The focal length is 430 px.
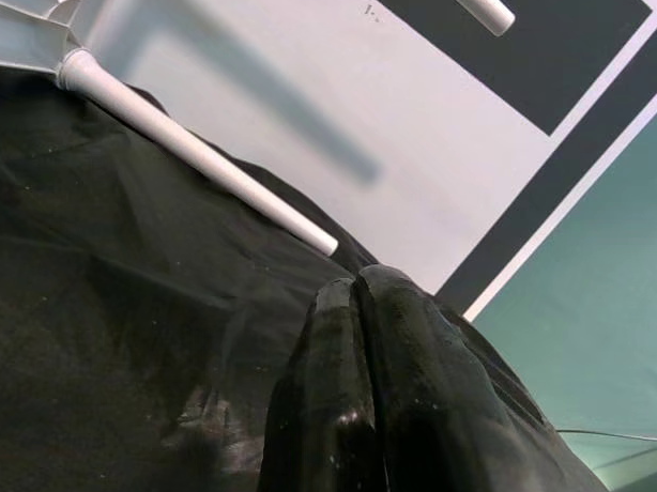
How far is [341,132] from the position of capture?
0.643 metres

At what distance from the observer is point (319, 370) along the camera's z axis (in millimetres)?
64

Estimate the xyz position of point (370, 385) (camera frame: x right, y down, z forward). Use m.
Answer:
(0.006, 0.020, 0.063)

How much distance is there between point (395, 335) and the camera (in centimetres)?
6.6

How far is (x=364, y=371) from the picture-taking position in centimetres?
6.5

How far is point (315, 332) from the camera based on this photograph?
0.233 ft

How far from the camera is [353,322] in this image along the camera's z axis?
0.241ft

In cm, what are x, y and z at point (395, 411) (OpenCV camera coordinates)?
(0.9, 2.2, 5.8)

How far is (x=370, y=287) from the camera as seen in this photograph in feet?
0.256

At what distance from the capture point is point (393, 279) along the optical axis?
7.9 cm

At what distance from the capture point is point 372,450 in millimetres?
59
